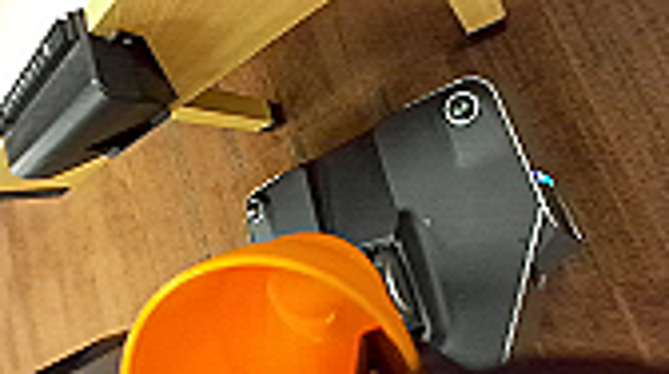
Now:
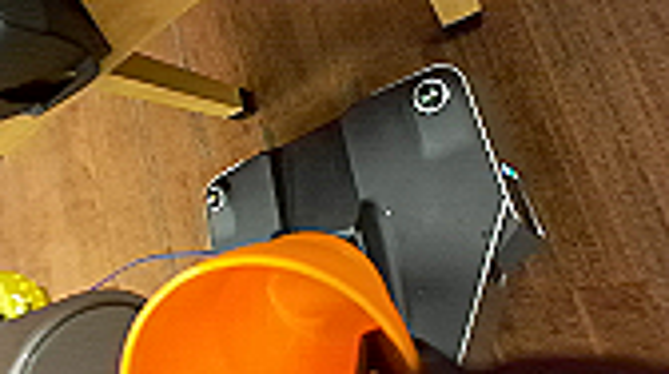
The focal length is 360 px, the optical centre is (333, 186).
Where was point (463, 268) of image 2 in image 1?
[503, 272]
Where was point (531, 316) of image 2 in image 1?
[571, 313]
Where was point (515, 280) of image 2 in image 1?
[555, 280]
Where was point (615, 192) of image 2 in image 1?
[653, 189]
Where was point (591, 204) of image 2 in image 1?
[627, 202]
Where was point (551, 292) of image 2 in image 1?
[591, 289]
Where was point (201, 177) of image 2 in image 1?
[234, 188]
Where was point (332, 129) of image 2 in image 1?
[365, 141]
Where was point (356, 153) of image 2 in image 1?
[390, 164]
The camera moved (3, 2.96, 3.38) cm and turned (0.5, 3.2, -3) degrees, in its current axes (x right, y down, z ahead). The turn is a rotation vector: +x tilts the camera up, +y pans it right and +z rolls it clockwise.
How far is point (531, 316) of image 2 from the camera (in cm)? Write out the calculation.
Match in image 1: (571, 313)
Lens distortion: small
Corrected for the turn = (571, 313) rotated by (-0.5, -3.2, 3) degrees = (537, 324)
Parallax in y = 324 - 316 = 8 px, too small to triangulate
Depth ≈ 75.6 cm
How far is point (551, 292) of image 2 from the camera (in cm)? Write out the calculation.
Match in image 1: (591, 289)
Lens distortion: small
Corrected for the turn = (591, 289) rotated by (-0.5, -3.2, 3) degrees = (557, 301)
Parallax in y = 301 - 292 = 9 px, too small to triangulate
Depth ≈ 74.3 cm
